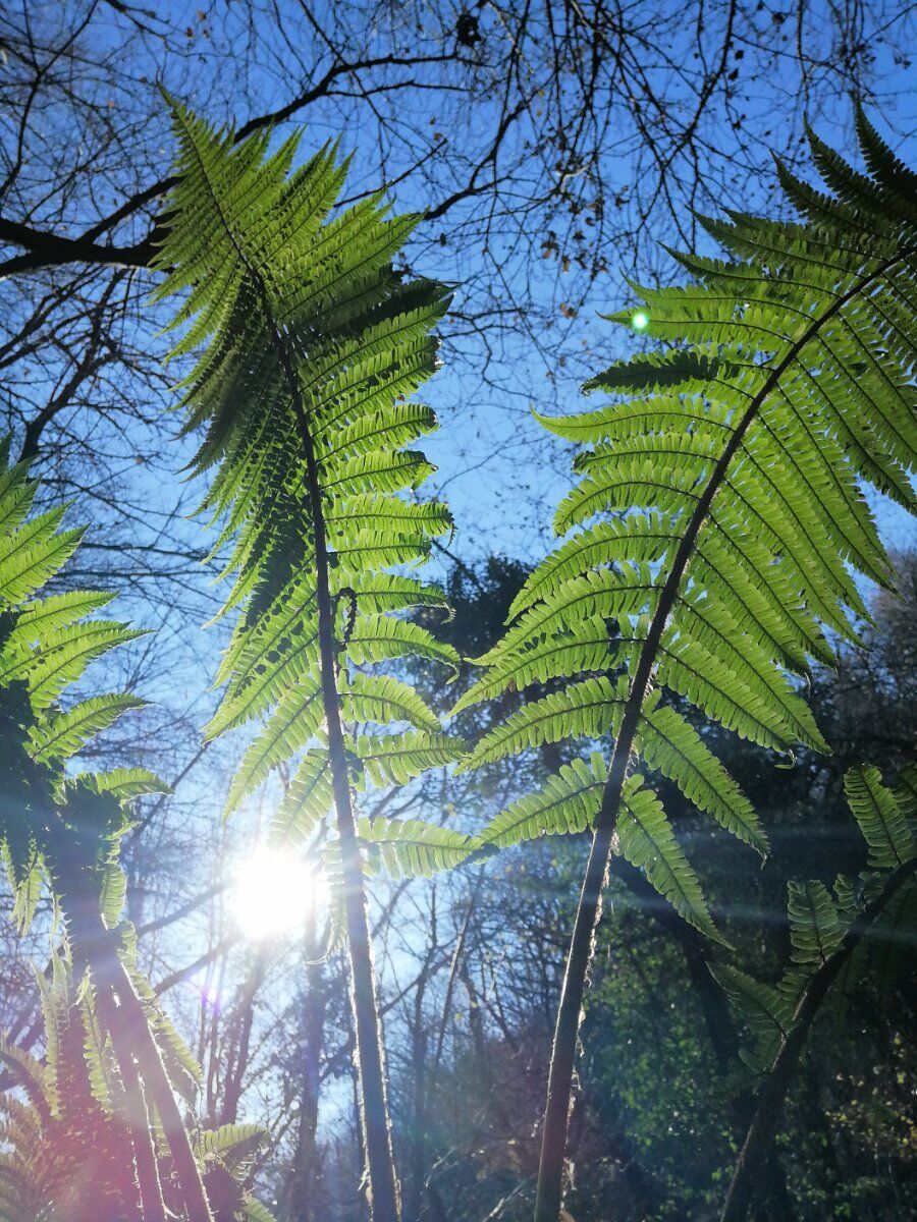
the fern crown @ (310, 464) z-depth: 67.9 cm.
